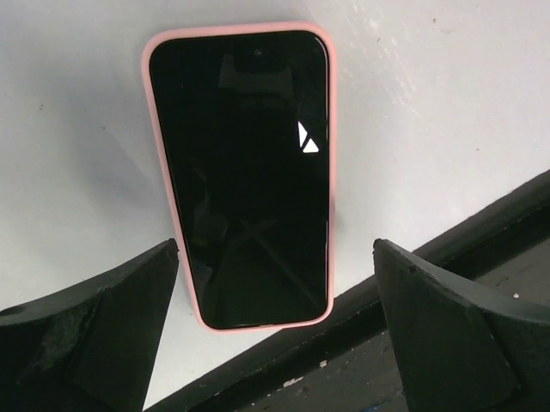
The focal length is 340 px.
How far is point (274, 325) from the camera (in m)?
0.188
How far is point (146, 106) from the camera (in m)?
0.142
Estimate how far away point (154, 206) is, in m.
0.161
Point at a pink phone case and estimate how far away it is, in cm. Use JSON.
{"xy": [289, 26], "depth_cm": 12.7}
